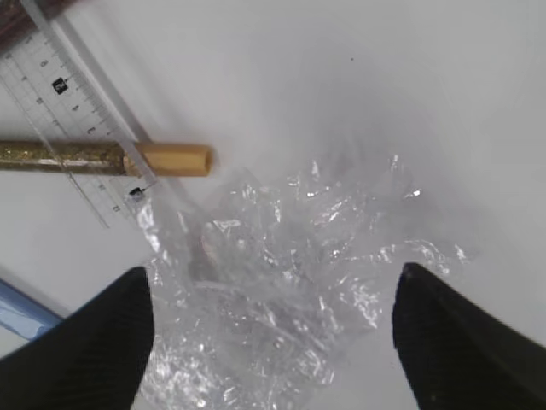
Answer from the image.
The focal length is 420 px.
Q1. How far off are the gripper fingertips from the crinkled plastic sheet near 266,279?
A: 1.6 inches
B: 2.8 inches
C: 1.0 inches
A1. B: 2.8 inches

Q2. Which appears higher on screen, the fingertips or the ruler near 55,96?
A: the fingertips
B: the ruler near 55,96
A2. B: the ruler near 55,96

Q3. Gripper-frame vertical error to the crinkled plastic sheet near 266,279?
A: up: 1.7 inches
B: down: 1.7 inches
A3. B: down: 1.7 inches

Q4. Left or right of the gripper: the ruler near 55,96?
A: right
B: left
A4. B: left

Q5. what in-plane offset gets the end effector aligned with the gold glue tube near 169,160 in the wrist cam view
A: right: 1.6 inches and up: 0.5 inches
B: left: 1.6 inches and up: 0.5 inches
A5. B: left: 1.6 inches and up: 0.5 inches

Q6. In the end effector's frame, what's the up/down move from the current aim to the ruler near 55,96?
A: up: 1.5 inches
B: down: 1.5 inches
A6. A: up: 1.5 inches

